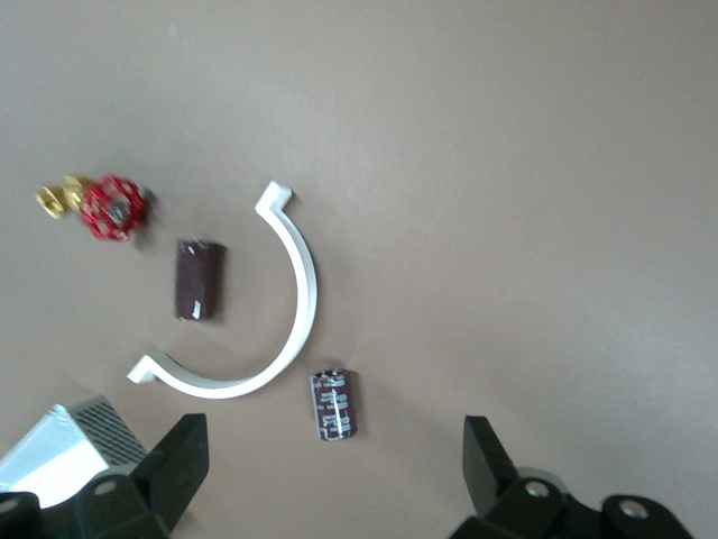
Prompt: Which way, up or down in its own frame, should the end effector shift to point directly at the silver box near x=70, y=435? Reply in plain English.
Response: Go down.

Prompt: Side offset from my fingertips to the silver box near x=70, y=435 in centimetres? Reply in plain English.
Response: For the silver box: 22.2cm left.

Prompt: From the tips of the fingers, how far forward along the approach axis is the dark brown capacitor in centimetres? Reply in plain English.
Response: Still 14.6cm.

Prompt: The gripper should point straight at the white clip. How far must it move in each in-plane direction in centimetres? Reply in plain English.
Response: You'd go 3.0cm left and 3.1cm up.

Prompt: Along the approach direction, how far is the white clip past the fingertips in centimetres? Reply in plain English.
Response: Roughly 15.7cm.

